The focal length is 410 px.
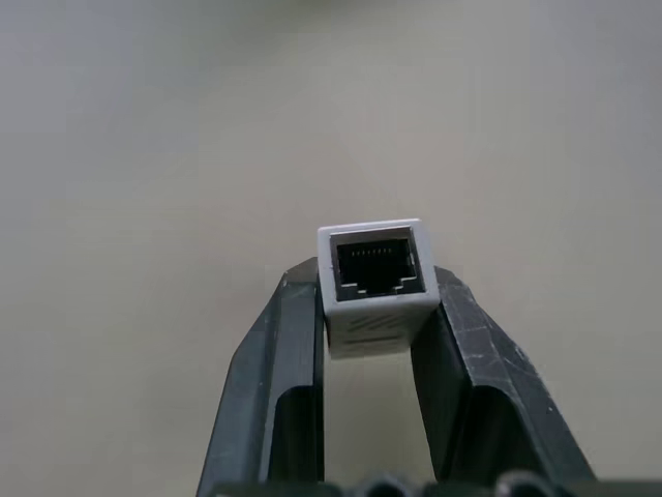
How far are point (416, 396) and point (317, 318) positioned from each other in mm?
28

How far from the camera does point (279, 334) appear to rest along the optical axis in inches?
2.65

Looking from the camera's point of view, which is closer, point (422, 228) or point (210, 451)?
point (210, 451)

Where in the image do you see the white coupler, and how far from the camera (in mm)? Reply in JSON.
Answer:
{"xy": [374, 281], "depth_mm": 81}

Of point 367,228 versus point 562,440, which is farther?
point 367,228

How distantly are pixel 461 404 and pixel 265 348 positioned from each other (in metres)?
0.032

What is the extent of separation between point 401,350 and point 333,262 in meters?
0.030

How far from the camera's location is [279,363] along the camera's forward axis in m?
0.063

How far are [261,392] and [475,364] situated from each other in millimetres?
33

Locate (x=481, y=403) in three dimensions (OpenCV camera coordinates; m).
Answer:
(0.023, 0.023, 0.062)

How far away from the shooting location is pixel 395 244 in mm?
79

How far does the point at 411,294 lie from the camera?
2.86 inches

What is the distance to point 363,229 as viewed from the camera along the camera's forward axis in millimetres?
78

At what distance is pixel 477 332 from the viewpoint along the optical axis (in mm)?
68

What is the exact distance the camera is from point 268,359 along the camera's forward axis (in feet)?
0.210

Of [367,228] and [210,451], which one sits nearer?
[210,451]

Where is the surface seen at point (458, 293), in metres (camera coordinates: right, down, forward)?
(0.024, 0.008, 0.076)

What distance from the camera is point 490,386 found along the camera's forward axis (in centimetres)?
6.0
